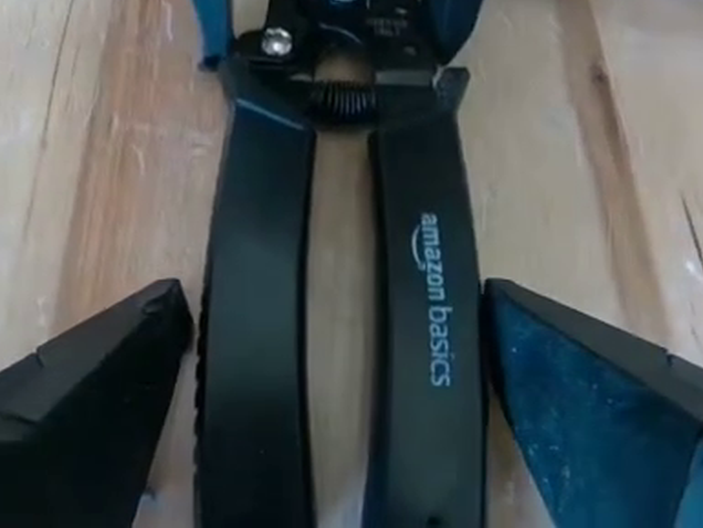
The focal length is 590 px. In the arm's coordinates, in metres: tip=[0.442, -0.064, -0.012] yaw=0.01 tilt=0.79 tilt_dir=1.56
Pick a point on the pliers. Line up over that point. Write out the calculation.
Pliers: pixel (424, 309)
Where the gripper would land: (340, 307)
Offset right in the image ≈ 0.013 m
Offset up in the image ≈ -0.004 m
Image right, in the arm's axes = (cos(yaw), sin(yaw)) = (cos(0.01), sin(0.01)) = (1.000, 0.010)
Image up, in the arm's axes = (-sin(yaw), cos(yaw)) = (-0.010, 1.000)
Move = offset right · image right + offset up · image up = 0.013 · (1.000, 0.010) + (-0.004) · (-0.010, 1.000) = (0.013, -0.004) m
Goal = tip + move = (0.442, -0.064) + (0.013, -0.004) = (0.455, -0.068) m
Distance to move = √(0.013² + (-0.004)²) = 0.014 m
Lined up already (within 0.02 m)? 0.014 < 0.02, so yes
